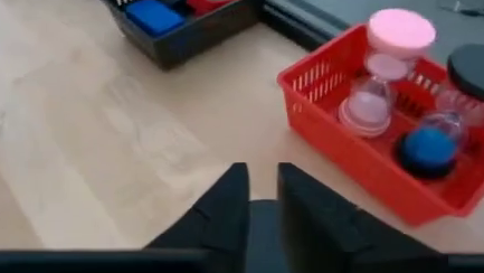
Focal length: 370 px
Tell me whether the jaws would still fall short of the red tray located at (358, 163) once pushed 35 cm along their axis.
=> no
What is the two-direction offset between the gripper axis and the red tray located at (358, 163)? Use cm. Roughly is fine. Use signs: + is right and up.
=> +9, -7
